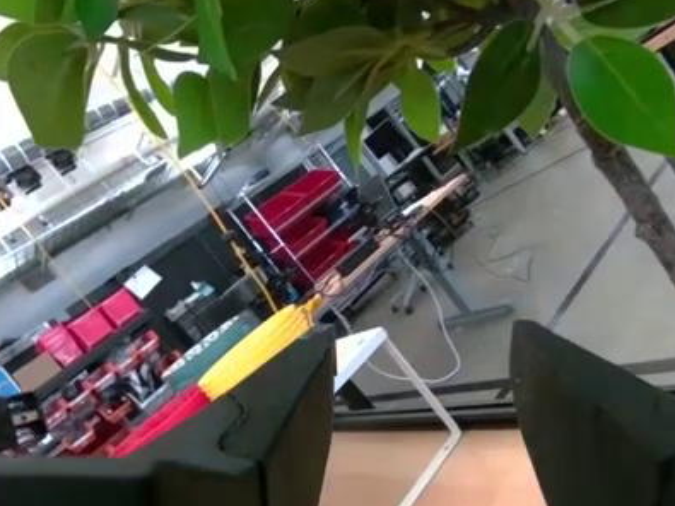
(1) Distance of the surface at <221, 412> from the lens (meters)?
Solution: 0.070 meters
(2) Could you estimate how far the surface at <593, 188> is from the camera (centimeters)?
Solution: 381.4 centimeters
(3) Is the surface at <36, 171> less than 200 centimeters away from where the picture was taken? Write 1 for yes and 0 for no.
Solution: 0
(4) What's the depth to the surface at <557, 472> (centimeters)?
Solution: 8.3 centimeters
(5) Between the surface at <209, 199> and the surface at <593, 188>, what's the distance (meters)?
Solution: 2.976 meters
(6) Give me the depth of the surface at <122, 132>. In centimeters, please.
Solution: 447.2 centimeters
